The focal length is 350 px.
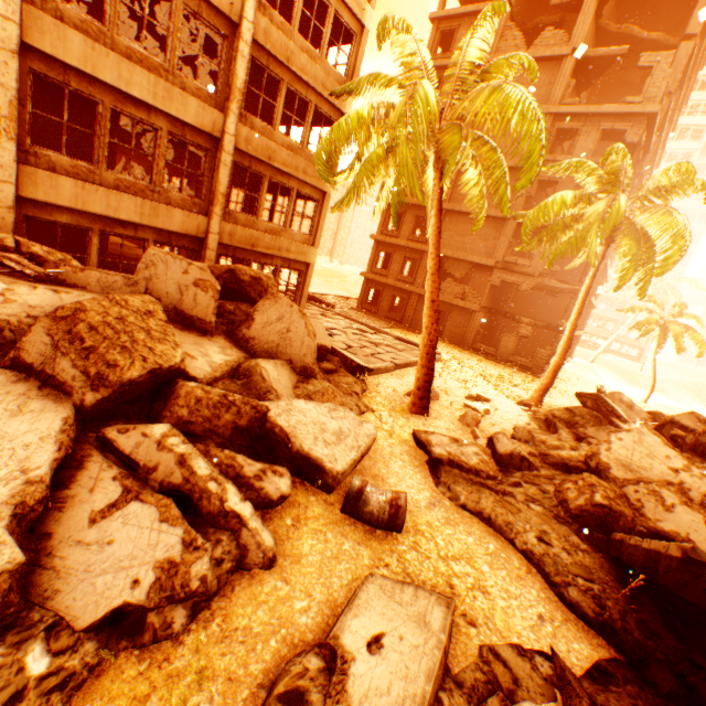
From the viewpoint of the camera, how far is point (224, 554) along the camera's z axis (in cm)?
384

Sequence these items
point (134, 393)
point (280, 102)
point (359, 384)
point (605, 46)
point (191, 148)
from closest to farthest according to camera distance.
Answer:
point (134, 393) → point (359, 384) → point (280, 102) → point (191, 148) → point (605, 46)

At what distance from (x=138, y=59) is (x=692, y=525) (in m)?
14.8

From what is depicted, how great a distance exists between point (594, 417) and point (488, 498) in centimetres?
674

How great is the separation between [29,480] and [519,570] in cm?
598

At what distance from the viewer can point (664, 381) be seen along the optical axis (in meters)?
48.4

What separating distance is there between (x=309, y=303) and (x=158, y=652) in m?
20.1

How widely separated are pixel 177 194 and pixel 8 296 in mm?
6707

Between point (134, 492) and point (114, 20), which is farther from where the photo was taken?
point (114, 20)

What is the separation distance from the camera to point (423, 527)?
514cm

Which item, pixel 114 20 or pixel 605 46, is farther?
pixel 605 46

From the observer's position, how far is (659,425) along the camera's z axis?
30.5 ft

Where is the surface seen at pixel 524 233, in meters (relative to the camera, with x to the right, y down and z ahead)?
(7.41, -5.17, 15.25)

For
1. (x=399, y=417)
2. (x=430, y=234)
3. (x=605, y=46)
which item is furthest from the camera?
(x=605, y=46)

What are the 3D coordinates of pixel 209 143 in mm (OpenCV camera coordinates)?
(-4362, -6334, 10695)

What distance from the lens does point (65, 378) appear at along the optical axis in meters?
4.39

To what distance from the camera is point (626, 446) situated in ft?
23.1

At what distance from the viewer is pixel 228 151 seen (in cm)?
1104

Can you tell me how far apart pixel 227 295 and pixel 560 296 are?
29.9 m

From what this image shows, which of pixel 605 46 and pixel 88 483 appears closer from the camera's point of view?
pixel 88 483

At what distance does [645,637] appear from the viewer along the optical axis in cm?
416

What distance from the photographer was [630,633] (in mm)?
4211

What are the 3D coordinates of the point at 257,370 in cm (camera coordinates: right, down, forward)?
(-195, 35, 721)
